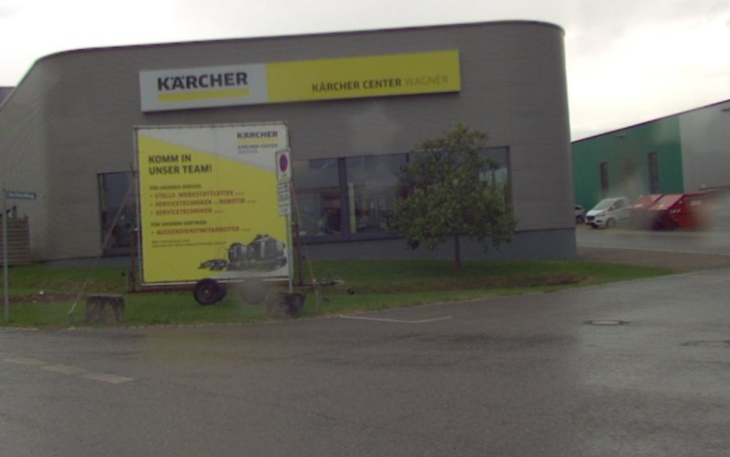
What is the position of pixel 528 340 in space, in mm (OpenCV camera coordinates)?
(2367, 1576, 11760)

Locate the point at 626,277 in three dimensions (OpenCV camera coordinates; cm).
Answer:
(780, 142, 2438)

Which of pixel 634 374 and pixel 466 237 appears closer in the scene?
pixel 634 374

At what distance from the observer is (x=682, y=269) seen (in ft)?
87.1

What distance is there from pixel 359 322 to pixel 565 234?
59.9 ft

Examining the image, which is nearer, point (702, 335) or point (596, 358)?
point (596, 358)

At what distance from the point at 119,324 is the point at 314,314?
12.6 feet

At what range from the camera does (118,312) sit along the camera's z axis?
49.1 feet

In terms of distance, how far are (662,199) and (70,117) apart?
1442 inches

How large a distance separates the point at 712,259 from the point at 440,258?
32.7 ft

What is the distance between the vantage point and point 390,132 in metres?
30.3

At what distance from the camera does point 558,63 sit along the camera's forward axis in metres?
31.5

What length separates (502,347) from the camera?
1105cm

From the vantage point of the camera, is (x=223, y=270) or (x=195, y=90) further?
(x=195, y=90)

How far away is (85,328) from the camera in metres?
14.7

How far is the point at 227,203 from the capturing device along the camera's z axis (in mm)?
18880

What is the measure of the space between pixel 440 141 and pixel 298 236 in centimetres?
1260

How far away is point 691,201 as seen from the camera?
49.4 m

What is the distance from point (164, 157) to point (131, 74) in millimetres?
12689

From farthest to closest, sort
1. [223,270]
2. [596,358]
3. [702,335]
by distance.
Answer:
1. [223,270]
2. [702,335]
3. [596,358]

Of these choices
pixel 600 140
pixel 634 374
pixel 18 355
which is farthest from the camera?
pixel 600 140

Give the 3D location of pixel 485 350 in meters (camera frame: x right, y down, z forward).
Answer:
(1.60, 1.60, 10.85)

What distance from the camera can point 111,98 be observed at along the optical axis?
30.1 m
